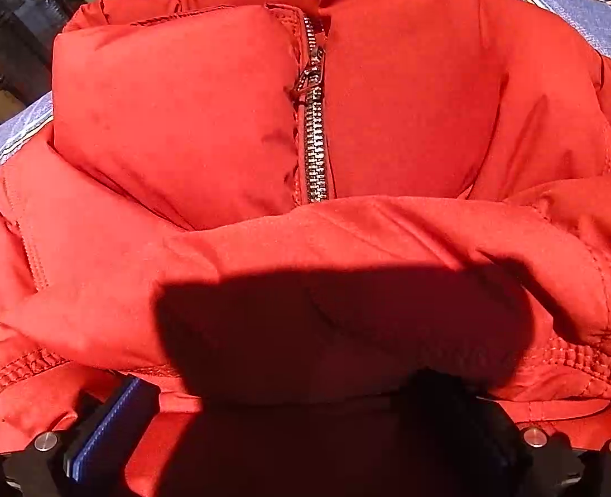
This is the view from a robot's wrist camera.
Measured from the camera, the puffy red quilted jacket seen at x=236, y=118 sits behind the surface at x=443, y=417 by 3.5cm.
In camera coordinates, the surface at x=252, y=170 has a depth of 11.8cm.
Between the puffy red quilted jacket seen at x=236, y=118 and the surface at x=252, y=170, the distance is 2.0cm.
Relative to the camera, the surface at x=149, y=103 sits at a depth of 11.6cm.
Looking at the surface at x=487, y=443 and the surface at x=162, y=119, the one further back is the surface at x=162, y=119.
